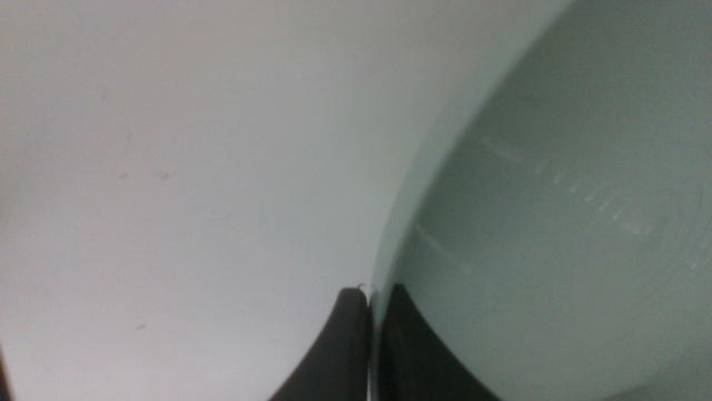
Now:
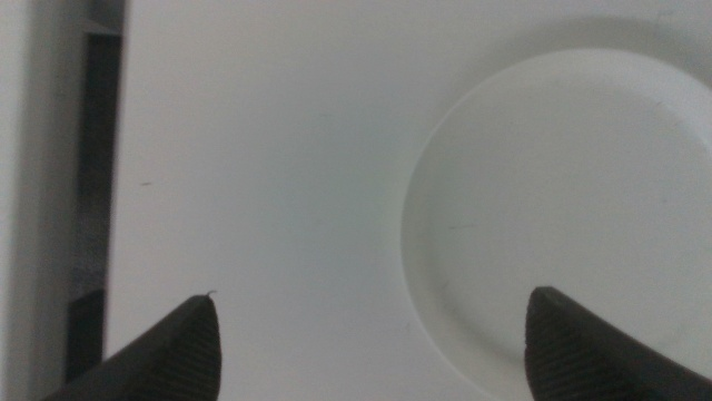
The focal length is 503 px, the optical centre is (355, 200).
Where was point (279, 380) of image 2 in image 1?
out of view
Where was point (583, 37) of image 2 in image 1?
out of view
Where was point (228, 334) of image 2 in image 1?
out of view
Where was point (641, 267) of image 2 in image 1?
out of view
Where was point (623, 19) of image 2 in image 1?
out of view
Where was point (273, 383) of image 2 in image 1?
out of view
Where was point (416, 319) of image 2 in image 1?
out of view
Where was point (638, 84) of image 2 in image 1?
out of view
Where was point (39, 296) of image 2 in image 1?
out of view
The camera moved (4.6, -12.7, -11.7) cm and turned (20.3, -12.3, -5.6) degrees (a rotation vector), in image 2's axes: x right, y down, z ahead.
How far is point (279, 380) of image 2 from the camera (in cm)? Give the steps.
Match in image 1: out of view, so can't triangulate
Depth ≈ 28.3 cm
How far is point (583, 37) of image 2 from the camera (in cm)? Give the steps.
Match in image 1: out of view, so can't triangulate
Depth ≈ 26.8 cm
